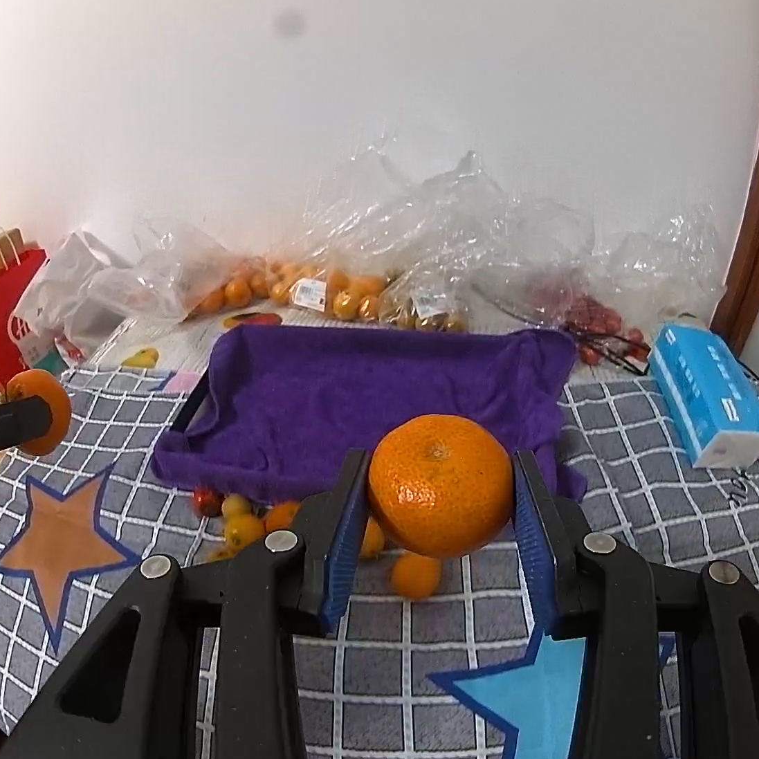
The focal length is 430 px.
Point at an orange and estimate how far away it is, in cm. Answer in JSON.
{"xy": [438, 476], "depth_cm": 9.9}
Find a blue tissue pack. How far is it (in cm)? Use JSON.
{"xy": [715, 407], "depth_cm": 32.3}
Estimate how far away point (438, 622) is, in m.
0.241
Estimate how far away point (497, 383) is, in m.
0.422
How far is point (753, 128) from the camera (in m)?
0.438
